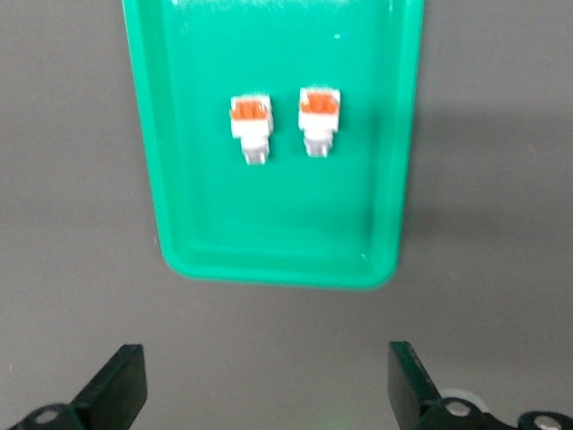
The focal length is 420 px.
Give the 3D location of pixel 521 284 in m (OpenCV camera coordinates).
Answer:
(0.268, 0.079, 0.466)

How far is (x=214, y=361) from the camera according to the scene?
1.918ft

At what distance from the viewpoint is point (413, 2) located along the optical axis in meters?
0.342

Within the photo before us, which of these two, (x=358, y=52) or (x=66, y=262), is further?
(x=66, y=262)

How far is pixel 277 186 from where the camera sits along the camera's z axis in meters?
0.459

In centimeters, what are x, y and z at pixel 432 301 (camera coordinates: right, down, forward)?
(17.4, 10.3, 49.2)

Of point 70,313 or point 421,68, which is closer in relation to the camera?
point 421,68

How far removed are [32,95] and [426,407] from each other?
0.500 m

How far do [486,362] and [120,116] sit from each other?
0.526 meters

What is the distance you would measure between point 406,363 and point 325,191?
33.2 centimetres

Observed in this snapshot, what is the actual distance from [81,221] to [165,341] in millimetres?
198

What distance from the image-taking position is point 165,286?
0.540 metres

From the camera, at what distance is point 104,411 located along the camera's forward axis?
120mm

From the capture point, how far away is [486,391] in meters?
0.540

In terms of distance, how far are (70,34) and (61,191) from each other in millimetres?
181

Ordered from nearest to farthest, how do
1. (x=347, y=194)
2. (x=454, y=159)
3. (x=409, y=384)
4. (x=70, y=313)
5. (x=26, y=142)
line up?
1. (x=409, y=384)
2. (x=454, y=159)
3. (x=347, y=194)
4. (x=26, y=142)
5. (x=70, y=313)

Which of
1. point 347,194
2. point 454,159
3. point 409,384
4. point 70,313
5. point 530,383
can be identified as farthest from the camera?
point 70,313

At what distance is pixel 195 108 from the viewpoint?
0.435 meters

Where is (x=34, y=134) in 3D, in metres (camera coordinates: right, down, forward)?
(-0.286, -0.091, 0.475)

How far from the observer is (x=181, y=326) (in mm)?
565

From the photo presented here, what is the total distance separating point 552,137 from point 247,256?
1.124 ft

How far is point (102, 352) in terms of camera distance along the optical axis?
0.608 metres

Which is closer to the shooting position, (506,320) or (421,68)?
(421,68)
